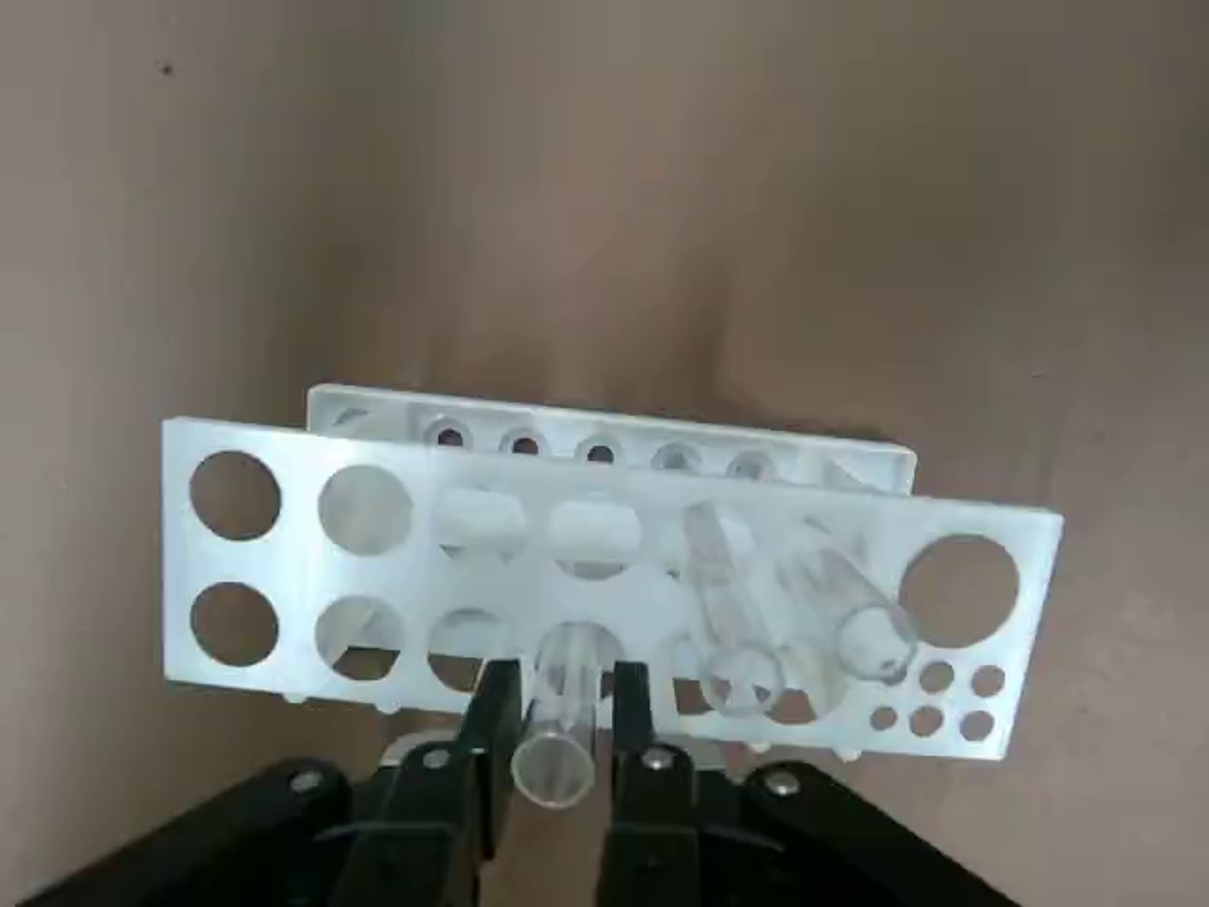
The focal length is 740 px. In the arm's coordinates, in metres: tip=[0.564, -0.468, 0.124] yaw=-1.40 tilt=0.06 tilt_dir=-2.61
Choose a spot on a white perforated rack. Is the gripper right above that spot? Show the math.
White perforated rack: pixel (607, 569)
Going straight down, the gripper lands at: (569, 701)
Offset right in the picture ≈ 0.009 m
Offset up in the picture ≈ 0.021 m
Picture right, in the arm's axes = (cos(yaw), sin(yaw)) = (cos(-1.40), sin(-1.40)) = (0.170, -0.985)
Picture up, in the arm's axes = (-sin(yaw), cos(yaw)) = (0.985, 0.170)
Move = offset right * picture right + offset up * picture up = 0.009 * (0.170, -0.985) + 0.021 * (0.985, 0.170) = (0.022, -0.005) m
New position = tip + move = (0.564, -0.468) + (0.022, -0.005) = (0.586, -0.473) m
Distance to move = sqrt(0.022^2 + (-0.005)^2) = 0.023 m
Lined up (within 0.02 m)? 0.023 >= 0.02, so no
